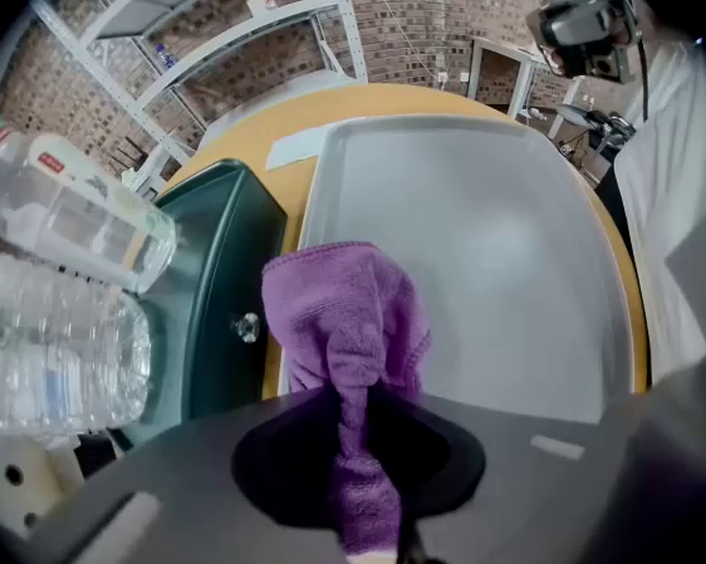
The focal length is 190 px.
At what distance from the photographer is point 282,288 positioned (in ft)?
0.326

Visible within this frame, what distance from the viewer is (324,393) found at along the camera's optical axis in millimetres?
82

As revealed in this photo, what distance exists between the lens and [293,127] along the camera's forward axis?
10.82 inches

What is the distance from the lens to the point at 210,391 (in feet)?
0.278

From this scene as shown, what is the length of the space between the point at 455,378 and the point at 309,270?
0.368 ft

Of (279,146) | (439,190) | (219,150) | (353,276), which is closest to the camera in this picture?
(353,276)

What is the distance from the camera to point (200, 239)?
0.348 ft

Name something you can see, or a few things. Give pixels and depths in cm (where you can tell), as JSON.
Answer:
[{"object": "grey tray", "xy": [496, 251], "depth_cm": 12.6}, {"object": "bottles", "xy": [57, 206]}, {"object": "purple cloth", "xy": [347, 322], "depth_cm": 9.5}, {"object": "green box", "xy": [215, 289], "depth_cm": 10.0}]

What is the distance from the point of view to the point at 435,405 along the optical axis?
64 millimetres

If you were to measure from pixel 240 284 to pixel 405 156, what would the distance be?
0.193m

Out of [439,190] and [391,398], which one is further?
[439,190]

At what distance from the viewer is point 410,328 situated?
0.103m

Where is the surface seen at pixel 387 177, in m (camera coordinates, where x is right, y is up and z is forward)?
(0.033, 0.099, 0.166)

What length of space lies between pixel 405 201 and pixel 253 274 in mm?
137

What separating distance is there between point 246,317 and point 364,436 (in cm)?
10.5

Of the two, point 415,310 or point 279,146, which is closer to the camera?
point 415,310

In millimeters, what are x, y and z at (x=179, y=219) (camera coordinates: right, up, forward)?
(-149, 57, 125)

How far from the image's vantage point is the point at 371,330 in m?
0.096
